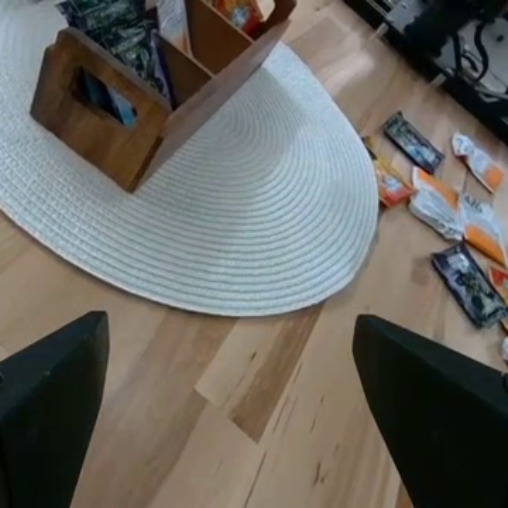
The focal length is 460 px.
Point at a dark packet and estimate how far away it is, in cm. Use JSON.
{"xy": [470, 287], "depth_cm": 40.2}
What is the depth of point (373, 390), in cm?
9.7
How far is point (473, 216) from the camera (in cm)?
48.0
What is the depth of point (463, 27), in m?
0.62
